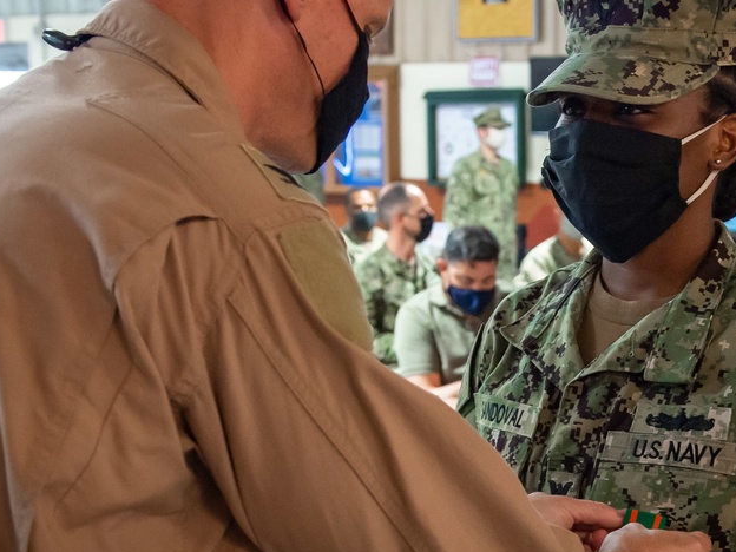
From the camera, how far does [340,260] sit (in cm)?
102

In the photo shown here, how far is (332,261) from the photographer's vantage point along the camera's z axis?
101cm

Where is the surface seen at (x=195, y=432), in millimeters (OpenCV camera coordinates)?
(-154, 139, 990)

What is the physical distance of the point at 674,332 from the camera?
1.65 meters

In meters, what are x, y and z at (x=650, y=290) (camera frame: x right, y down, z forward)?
(0.46, 0.02, 1.79)

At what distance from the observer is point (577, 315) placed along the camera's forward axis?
1822 mm

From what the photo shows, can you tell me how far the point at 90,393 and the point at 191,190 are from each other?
19 cm

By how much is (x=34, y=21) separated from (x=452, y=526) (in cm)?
1079

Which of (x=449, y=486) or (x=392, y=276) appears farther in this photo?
(x=392, y=276)

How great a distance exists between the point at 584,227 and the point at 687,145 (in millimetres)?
204

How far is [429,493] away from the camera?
102 cm

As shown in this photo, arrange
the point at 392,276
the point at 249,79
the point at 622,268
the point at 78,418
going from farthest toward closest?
1. the point at 392,276
2. the point at 622,268
3. the point at 249,79
4. the point at 78,418

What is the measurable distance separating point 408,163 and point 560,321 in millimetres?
7523

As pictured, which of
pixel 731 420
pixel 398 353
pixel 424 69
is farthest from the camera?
pixel 424 69

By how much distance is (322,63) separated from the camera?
1174mm

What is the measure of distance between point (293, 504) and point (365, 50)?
20.5 inches

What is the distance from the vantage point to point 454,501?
1.04 metres

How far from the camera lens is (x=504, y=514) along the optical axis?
1.05m

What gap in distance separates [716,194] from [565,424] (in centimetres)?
46

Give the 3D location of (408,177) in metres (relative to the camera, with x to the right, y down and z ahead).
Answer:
(0.35, -0.84, 9.33)

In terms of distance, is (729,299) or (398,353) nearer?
(729,299)

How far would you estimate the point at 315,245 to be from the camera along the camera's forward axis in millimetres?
1006

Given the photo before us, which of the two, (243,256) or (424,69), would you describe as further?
(424,69)
